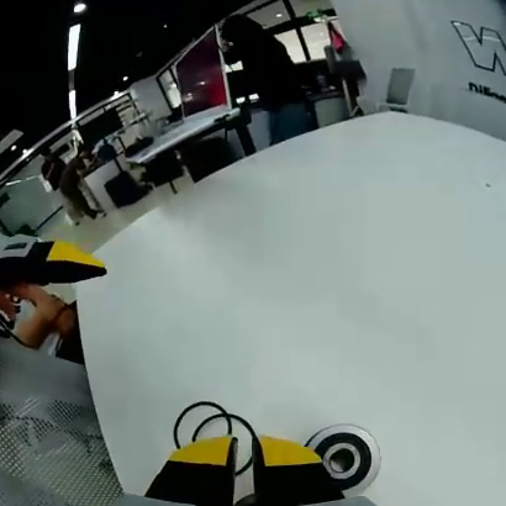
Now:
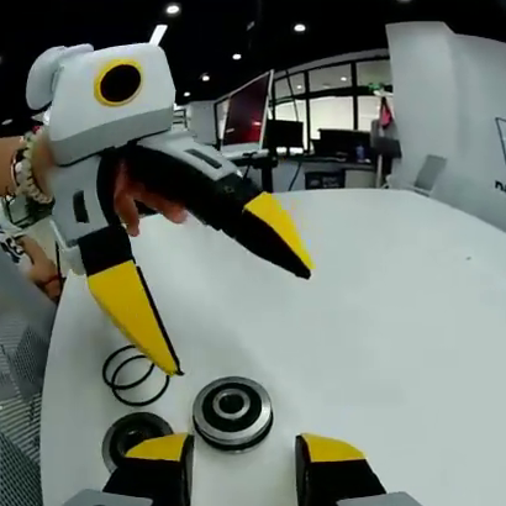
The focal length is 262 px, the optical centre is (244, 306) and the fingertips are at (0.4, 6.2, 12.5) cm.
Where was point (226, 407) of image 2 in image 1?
[339, 467]
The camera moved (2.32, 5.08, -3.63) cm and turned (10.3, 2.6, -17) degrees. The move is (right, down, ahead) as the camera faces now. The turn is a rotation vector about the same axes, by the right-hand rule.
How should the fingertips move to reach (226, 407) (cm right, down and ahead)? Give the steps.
Same point in image 1: (339, 467)
Lens distortion: too large to triangulate
Estimated depth ≈ 13.1 cm
Right of the camera ≈ -1.0 cm
Down from the camera ≈ 5.3 cm
Offset = (right, down, depth) − fingertips = (-1.0, 5.3, 13.1) − (0.4, 6.2, 12.5) = (-1.4, -0.9, 0.6) cm
Between the fingers? maybe
